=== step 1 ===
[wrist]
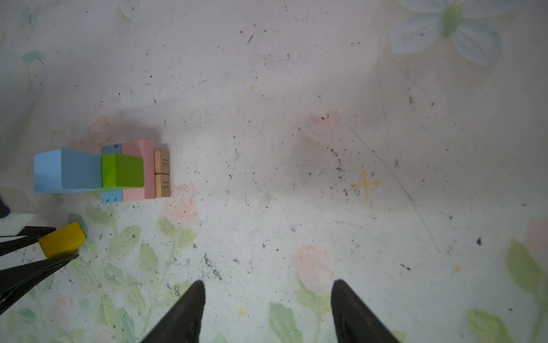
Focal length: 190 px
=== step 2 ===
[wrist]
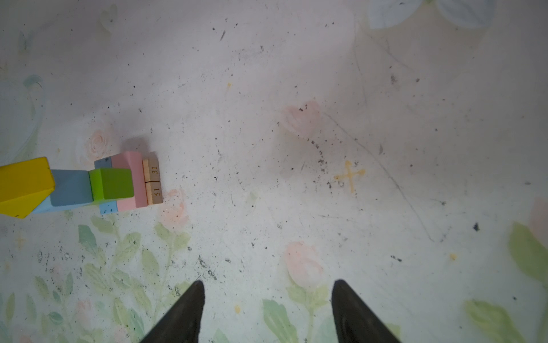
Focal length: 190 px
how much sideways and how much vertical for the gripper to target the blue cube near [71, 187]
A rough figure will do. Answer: Left 17 cm; up 1 cm
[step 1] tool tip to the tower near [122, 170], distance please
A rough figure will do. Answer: Roughly 17 cm
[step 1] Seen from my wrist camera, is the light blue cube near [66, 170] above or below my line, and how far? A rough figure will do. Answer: Up 3 cm
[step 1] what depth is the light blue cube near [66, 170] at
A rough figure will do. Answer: Roughly 15 cm
